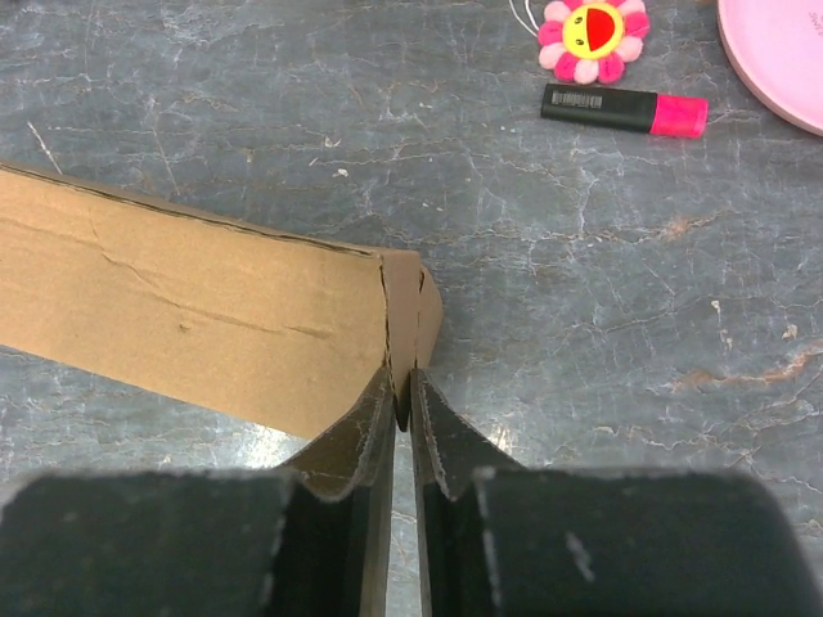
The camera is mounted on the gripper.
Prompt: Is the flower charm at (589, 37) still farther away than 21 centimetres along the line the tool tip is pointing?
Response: yes

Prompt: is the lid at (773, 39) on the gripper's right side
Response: yes

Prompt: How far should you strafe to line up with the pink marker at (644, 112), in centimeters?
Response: right by 15.9 centimetres

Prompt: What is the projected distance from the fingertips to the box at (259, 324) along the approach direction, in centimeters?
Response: ~1.8 centimetres

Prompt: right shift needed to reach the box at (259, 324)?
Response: no

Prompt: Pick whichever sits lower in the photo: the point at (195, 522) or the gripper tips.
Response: the point at (195, 522)

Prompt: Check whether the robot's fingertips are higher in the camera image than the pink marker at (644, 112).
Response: no

